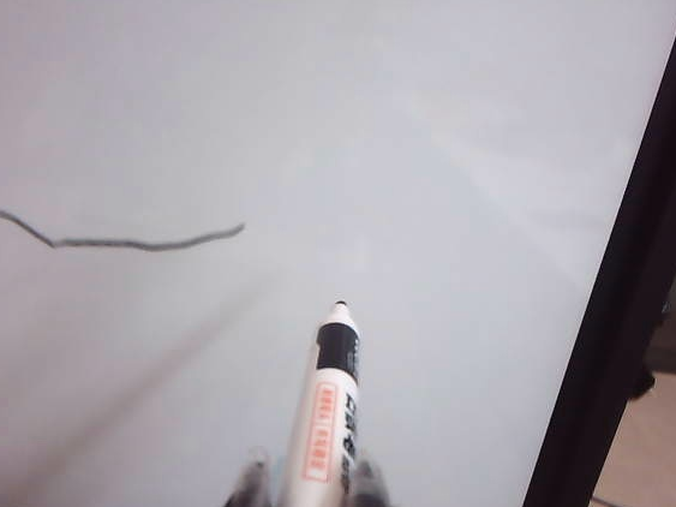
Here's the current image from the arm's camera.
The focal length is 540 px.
1. Tell me the distance from the viewpoint to the surface at (73, 202).
Options: 14.7 cm | 31.2 cm
31.2 cm
2. dist the surface at (175, 255) to the surface at (73, 202)?
Options: 6.1 cm | 10.4 cm
6.1 cm
3. Would you say the surface at (632, 157) lies more than 22 cm from where the camera is?
Options: No | Yes
Yes
4. How far do you reckon the surface at (474, 101) is from the surface at (579, 18)?
Options: 6.4 cm | 1.8 cm | 3.4 cm | 11.9 cm
6.4 cm
